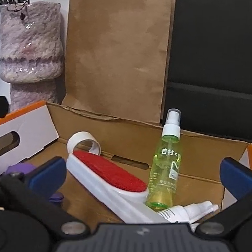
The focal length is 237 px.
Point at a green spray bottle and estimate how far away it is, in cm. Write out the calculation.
Pixel: (167, 163)
Opposite edges: (153, 157), (180, 162)
Apparent span = sqrt((180 - 153)^2 + (162 - 157)^2) = 27 px
Physical span: about 3.2 cm
Depth = focal length * physical span / apparent span = 237 * 3.2 / 27 = 28.1 cm
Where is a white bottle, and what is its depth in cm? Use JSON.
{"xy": [188, 212], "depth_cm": 20.4}
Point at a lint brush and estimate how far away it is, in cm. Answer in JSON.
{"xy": [109, 177], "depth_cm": 22.9}
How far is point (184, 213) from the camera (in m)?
0.20
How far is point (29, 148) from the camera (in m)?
0.33
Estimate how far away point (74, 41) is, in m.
0.42
